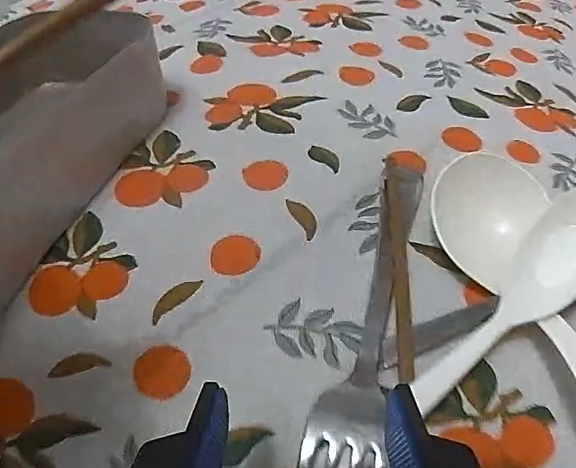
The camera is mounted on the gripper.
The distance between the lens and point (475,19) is 14.4 inches.
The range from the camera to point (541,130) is 10.4 inches.
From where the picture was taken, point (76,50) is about 11.2 inches away.
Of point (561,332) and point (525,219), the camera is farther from point (525,219).
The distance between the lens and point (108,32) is 10.5 inches.
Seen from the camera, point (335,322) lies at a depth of 7.2 inches.
